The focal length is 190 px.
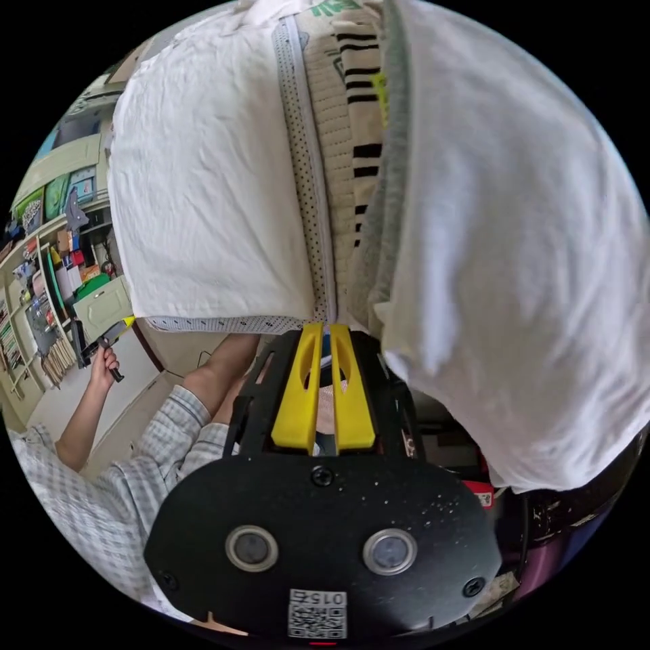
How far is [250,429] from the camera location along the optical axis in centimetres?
6.1

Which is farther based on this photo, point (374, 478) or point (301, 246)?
point (301, 246)

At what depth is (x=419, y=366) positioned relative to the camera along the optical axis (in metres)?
0.078

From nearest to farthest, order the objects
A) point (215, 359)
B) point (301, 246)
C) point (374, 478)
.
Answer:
point (374, 478)
point (301, 246)
point (215, 359)

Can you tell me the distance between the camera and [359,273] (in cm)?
13.6

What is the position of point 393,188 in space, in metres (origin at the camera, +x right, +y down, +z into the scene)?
(0.030, -0.065, 0.070)

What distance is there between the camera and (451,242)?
0.144 feet

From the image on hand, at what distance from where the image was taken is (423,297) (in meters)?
0.056

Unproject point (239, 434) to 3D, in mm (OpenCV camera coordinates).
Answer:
(-33, 39, 61)

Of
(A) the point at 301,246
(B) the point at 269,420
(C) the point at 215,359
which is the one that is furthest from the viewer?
(C) the point at 215,359

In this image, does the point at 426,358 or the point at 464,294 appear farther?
the point at 426,358

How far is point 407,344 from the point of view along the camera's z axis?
0.073 metres

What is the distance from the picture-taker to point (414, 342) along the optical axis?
7.0cm

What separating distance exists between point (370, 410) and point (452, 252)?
6.1 centimetres

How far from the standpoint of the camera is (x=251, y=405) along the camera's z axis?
0.227 feet

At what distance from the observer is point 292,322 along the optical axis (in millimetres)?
269

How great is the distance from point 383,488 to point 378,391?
40mm

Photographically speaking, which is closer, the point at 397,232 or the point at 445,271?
the point at 445,271

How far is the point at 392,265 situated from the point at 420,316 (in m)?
0.043

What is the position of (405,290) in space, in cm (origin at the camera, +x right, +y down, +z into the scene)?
(2.7, -1.4, 6.2)

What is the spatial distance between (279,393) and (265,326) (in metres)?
0.226

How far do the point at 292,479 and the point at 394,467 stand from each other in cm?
3.0

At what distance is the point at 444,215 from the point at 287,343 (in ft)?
0.290
